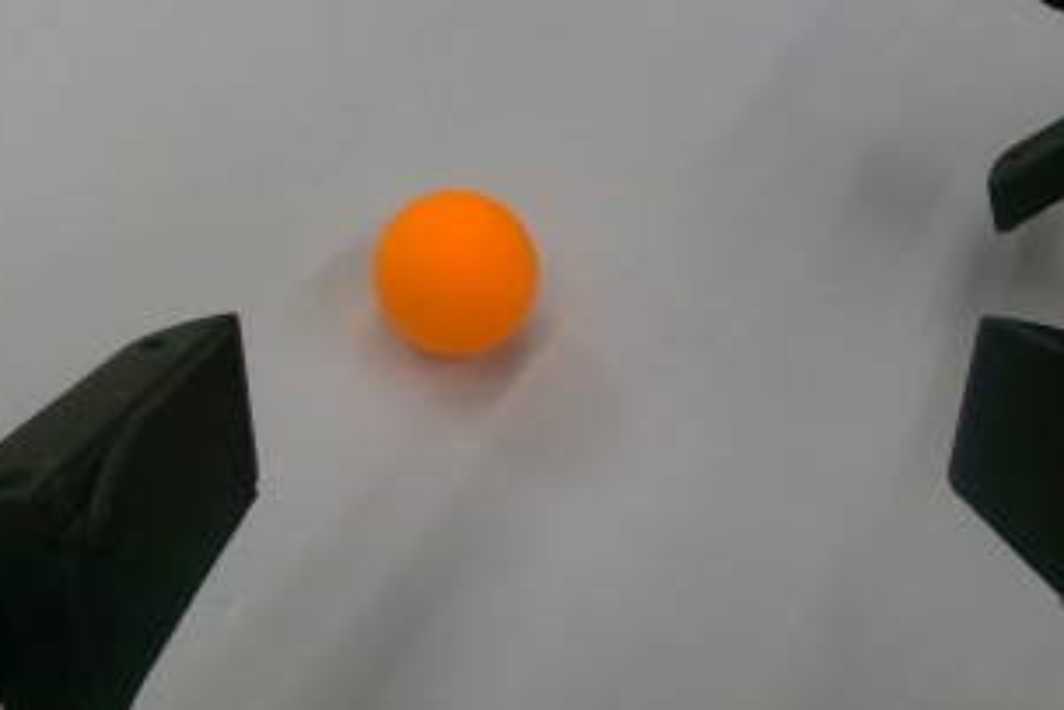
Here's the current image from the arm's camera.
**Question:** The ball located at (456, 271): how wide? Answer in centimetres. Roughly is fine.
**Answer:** 4 centimetres

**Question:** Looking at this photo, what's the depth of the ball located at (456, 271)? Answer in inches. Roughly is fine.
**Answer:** 7 inches

